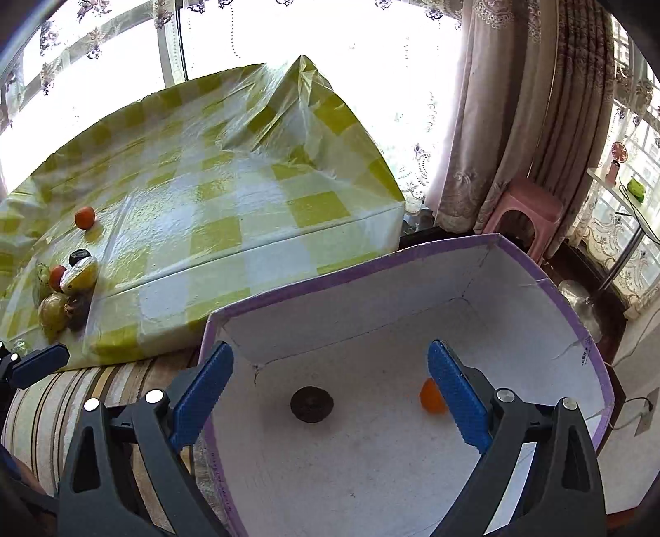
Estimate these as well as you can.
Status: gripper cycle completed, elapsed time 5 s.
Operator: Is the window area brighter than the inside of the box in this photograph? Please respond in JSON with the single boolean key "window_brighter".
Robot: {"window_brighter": true}
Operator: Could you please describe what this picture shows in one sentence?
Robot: Two dark gripper arms with blue pads reach toward a white box with a purple rim containing a dark round object and an orange one, beside a green-and-white checked cloth in front of bright, curtained windows.
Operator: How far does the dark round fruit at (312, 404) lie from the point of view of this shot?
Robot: 21.5 cm.
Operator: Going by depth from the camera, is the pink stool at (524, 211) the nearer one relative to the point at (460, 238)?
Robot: Nope.
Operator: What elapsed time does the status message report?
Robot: The status message reports an elapsed time of 5 s.
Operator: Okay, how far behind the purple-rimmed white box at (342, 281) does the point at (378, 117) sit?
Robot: 57.3 cm.
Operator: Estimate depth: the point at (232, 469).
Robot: 12.3 cm.
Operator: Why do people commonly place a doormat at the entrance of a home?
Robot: People place a doormat at the entrance so that dirt and moisture can be wiped from shoes before entering.
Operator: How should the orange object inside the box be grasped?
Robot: Gently, with even pressure from both sides.
